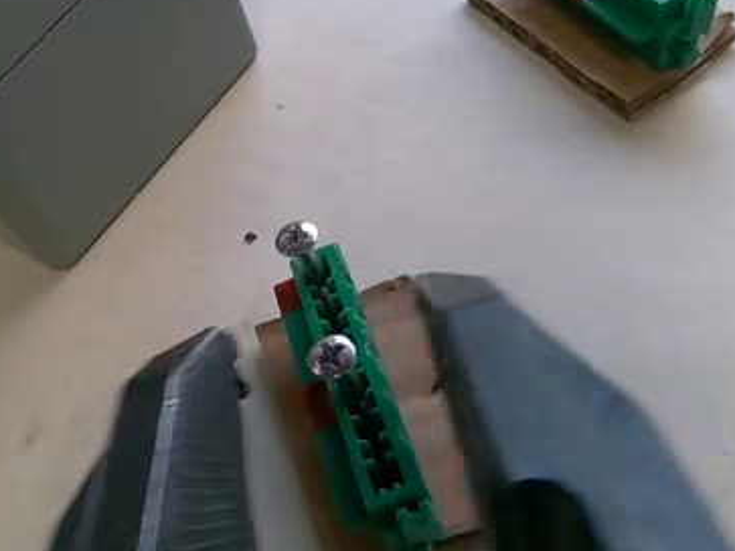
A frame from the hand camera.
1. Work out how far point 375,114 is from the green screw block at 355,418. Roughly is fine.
3 in
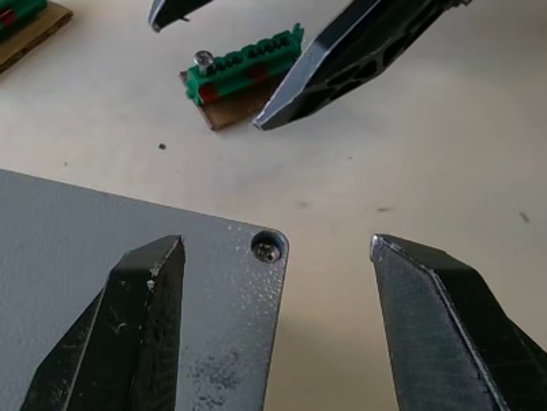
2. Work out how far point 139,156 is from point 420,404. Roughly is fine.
5 in
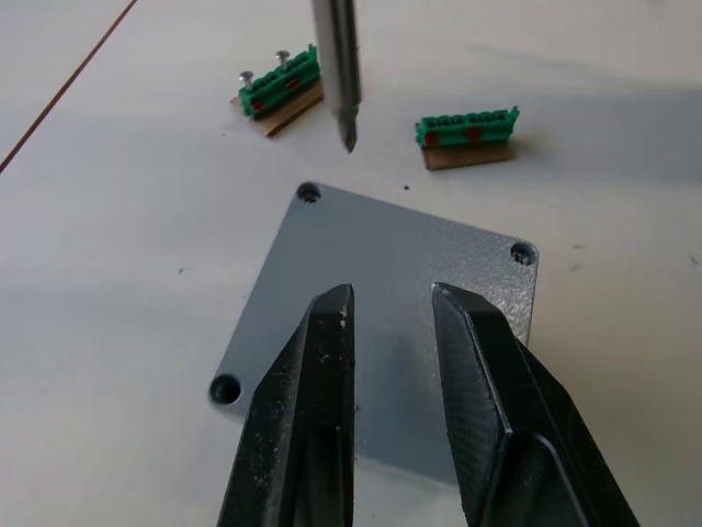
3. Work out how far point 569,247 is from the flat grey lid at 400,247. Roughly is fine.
4 in
